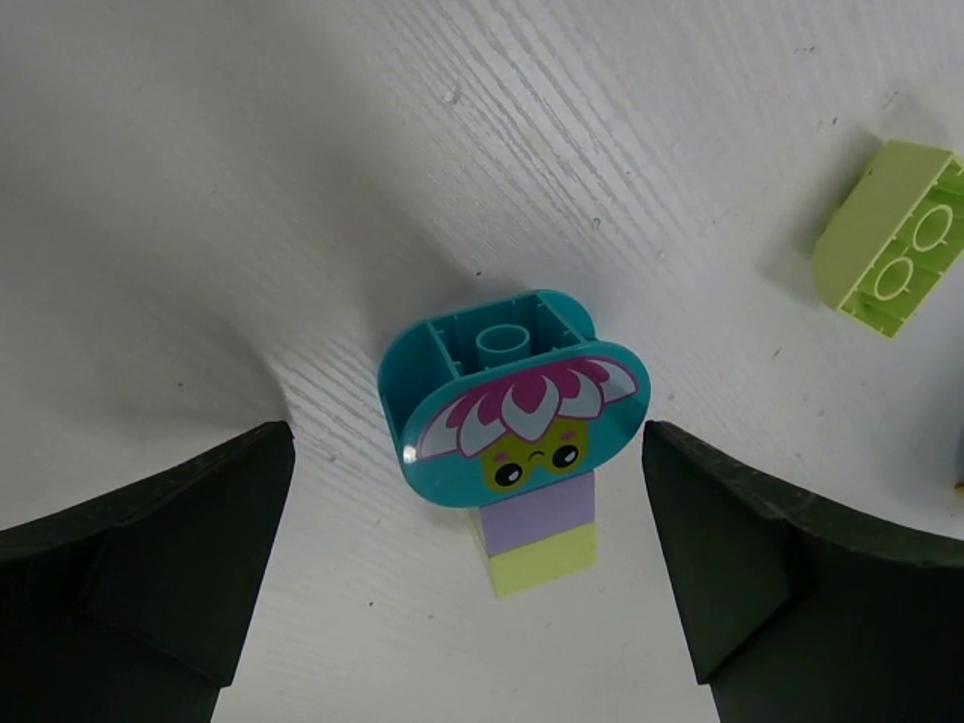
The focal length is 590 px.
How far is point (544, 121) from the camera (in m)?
0.136
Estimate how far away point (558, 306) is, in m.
0.158
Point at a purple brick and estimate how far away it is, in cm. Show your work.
Position in the image: (520, 520)
Edge pixels: (482, 532), (594, 496)
Apparent size = √((594 − 482)² + (532 − 496)²) = 118 px
True size ≈ 3.2 cm
Depth = focal length × true size ÷ apparent size = 590 × 3.2 ÷ 118 = 16.0 cm
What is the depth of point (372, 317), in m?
0.147
